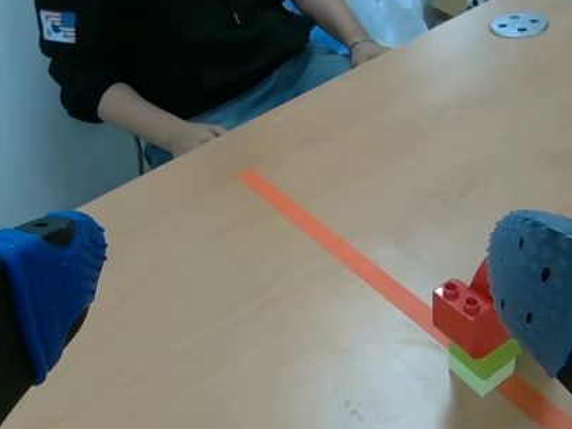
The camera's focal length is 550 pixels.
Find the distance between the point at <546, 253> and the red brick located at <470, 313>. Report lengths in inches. 10 in
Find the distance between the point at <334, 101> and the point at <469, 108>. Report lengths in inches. 7 in
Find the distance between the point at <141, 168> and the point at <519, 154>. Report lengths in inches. 32 in
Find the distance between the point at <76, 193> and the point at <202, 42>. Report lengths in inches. 17 in
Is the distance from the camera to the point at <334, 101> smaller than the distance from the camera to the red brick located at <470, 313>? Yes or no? No
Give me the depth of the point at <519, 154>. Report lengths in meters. 0.58 m
